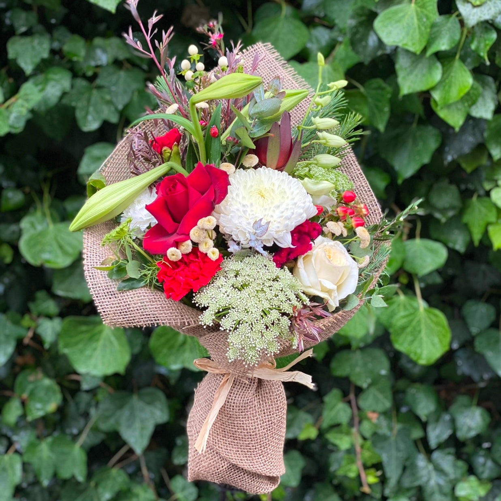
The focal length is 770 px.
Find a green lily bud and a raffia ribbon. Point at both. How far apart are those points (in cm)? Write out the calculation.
Green lily bud: pixel (116, 198), depth ≈ 80.7 cm
Raffia ribbon: pixel (229, 380), depth ≈ 93.3 cm
Offset across the image ≈ 24.2 cm
Depth offset = 93.3 − 80.7 = 12.6 cm
Straight-line distance = √(offset across the image² + depth offset²) = √(24.2² + 12.6²) = 27.3 cm
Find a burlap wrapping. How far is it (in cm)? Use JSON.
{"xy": [249, 398], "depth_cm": 94.8}
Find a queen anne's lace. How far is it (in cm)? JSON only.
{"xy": [251, 305], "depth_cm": 77.4}
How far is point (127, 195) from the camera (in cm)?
80.6
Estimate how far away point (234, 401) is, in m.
0.95
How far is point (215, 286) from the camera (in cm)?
79.0
